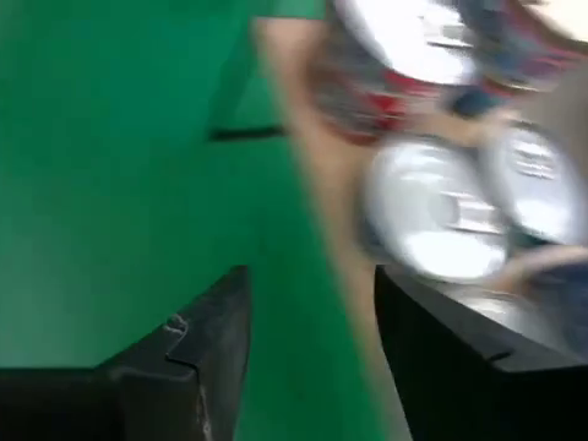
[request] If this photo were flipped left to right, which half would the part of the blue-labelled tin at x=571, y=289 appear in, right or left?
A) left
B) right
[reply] A
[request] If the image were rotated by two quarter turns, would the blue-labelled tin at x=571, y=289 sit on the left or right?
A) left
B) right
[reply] A
